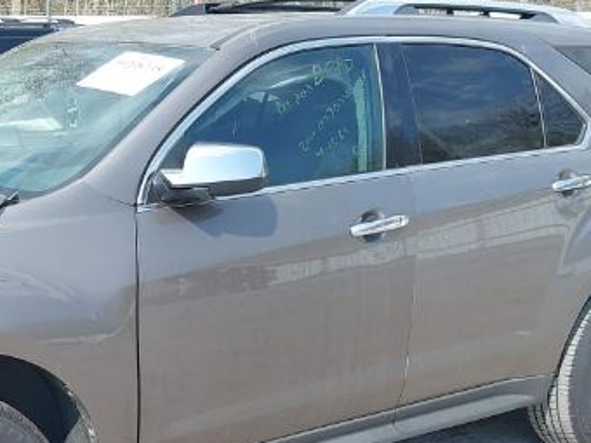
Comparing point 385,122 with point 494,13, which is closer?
point 385,122

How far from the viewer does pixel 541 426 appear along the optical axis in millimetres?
5197

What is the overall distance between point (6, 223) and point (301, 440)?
1.39 m

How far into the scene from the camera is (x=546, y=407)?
5.12 metres

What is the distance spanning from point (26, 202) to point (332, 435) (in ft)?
4.86

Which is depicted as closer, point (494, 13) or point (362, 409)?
point (362, 409)

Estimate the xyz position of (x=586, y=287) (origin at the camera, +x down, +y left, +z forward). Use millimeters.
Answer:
(292, -1234, 5018)

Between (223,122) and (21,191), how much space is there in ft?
2.43

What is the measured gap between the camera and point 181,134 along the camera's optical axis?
3.74 m

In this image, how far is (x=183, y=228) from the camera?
363cm

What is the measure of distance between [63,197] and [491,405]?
2.17 metres

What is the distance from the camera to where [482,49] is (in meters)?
4.78

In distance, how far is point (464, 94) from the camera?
4.66 meters

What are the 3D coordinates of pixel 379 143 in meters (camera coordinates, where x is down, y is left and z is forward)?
(-0.29, -0.30, 4.28)

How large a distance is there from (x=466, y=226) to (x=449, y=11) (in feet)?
4.30

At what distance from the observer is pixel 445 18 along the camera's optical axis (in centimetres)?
481

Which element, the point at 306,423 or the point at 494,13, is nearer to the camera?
the point at 306,423

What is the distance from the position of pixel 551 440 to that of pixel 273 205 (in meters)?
2.12

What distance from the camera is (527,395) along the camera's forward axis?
16.2 ft

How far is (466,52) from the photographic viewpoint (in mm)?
4712

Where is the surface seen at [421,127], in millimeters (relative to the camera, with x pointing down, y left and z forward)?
(-352, -471, 4436)
